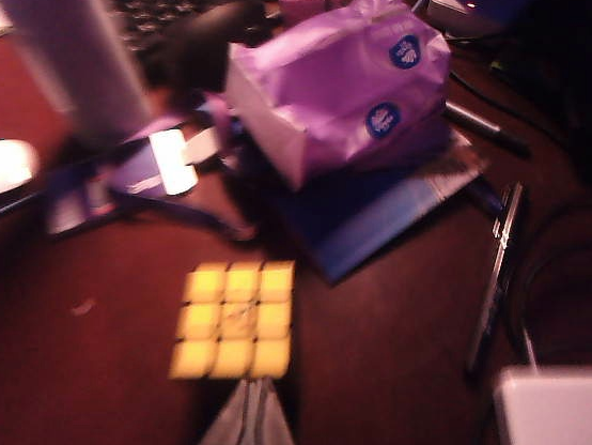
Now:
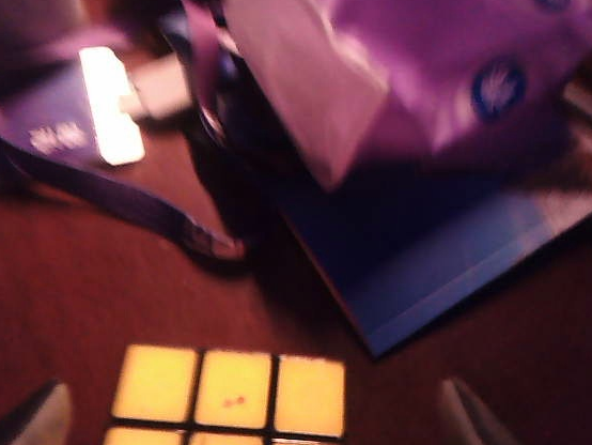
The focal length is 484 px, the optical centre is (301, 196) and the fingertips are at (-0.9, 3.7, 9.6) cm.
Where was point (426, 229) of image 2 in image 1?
[359, 207]
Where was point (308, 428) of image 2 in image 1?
[274, 297]
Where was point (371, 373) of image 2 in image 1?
[328, 294]
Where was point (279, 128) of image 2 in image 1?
[265, 161]
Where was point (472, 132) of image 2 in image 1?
[370, 145]
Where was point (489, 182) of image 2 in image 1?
[397, 173]
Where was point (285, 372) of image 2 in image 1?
[264, 275]
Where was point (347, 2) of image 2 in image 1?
[281, 90]
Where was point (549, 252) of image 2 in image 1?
[442, 211]
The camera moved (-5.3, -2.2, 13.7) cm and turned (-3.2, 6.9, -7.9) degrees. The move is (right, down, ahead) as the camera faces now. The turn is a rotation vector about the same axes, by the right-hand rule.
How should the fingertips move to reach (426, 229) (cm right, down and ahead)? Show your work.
In image 1: (359, 207)
Lens distortion: small
With the camera's turn undone = (359, 207) rotated by (3.2, -6.9, 7.9) degrees = (300, 184)
Parallax in x = 300 - 426 = -126 px
Pixels from centre = 300 - 301 = -1 px
Depth = (focal length · move right - pixels from centre · move ahead) / parallax = (484 · (-5.3) - (-1) · 13.7) / (-126) = (-2565.2 - (-13.7)) / (-126) = -2551.5 / (-126) = 20.2 cm
Right of the camera = (x - centre x) · depth / focal length = (426 - 301) · 20.2 / 484 = 5.2 cm
Down from the camera = (y - centre y) · depth / focal length = (229 - 196) · 20.2 / 484 = 1.4 cm
Offset = (right, down, depth) - fingertips = (5.2, 1.4, 20.2) - (-0.9, 3.7, 9.6) = (6.1, -2.3, 10.6) cm
Between the fingers? no
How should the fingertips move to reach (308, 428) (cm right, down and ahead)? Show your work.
In image 1: (274, 297)
Lens distortion: small
With the camera's turn undone = (274, 297) rotated by (3.2, -6.9, 7.9) degrees = (204, 262)
Parallax in y = 262 - 428 = -166 px
Pixels from centre = 262 - 196 = 66 px
Depth = (focal length · move down - pixels from centre · move ahead) / parallax = (484 · (-2.2) - 66 · 13.7) / (-166) = (-1064.8 - 904.2) / (-166) = -1969 / (-166) = 11.9 cm
Right of the camera = (x - centre x) · depth / focal length = (308 - 301) · 11.9 / 484 = 0.2 cm
Down from the camera = (y - centre y) · depth / focal length = (428 - 196) · 11.9 / 484 = 5.7 cm
Offset = (right, down, depth) - fingertips = (0.2, 5.7, 11.9) - (-0.9, 3.7, 9.6) = (1.1, 2.0, 2.3) cm
Between the fingers? no
